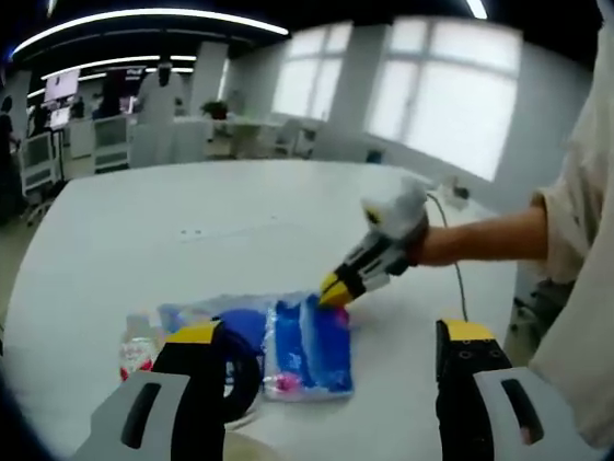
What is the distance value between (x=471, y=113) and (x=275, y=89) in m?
3.561

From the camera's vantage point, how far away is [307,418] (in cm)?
19.6

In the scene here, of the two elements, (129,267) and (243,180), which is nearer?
(129,267)

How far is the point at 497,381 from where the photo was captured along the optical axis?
0.136ft

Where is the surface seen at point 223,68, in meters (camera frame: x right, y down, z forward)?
(-2.077, -3.810, 4.303)

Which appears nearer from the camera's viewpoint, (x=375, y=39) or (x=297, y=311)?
(x=297, y=311)

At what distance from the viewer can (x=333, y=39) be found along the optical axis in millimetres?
2700

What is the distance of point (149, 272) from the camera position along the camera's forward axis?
13.23 inches

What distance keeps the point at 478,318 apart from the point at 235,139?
3.999m

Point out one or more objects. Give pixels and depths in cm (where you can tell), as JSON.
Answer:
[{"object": "white table", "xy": [171, 240], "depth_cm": 42.7}, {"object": "pale sleeve", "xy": [586, 219]}, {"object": "blue plastic packet", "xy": [310, 349], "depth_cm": 24.8}, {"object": "red label", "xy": [138, 353]}]

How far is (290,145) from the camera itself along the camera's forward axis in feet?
9.862

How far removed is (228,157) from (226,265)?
392.9 cm

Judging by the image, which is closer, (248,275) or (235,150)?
(248,275)

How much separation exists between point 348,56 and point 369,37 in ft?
1.410

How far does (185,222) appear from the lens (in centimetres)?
49.5

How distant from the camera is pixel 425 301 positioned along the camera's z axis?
0.400 m

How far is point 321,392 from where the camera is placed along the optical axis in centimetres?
20.9

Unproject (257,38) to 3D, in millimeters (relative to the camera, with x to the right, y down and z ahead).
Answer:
(-1185, -4131, 3710)
